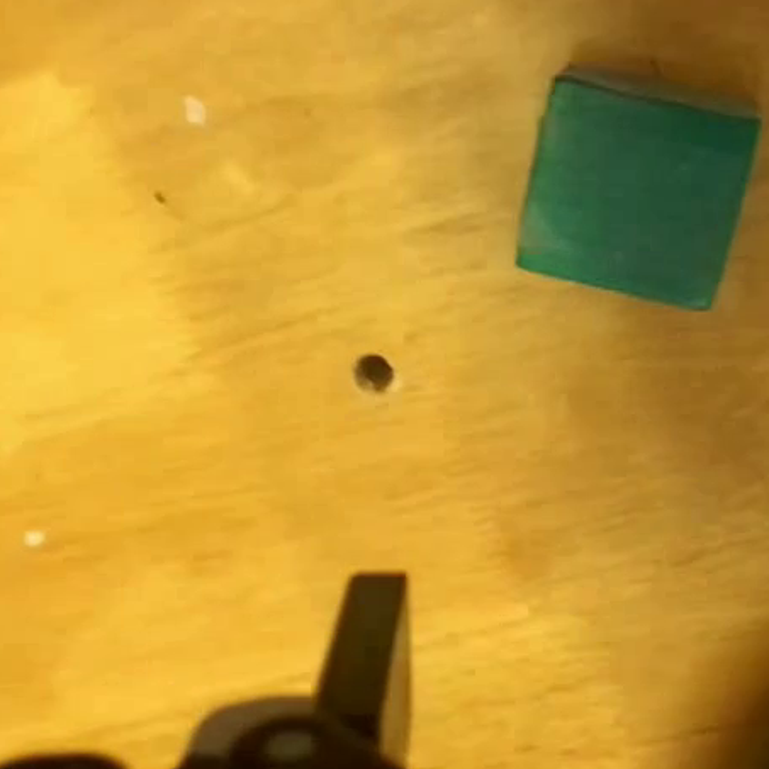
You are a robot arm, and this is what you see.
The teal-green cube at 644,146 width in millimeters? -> 39 millimeters, roughly.
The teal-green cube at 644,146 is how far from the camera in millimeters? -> Its depth is about 230 millimeters.
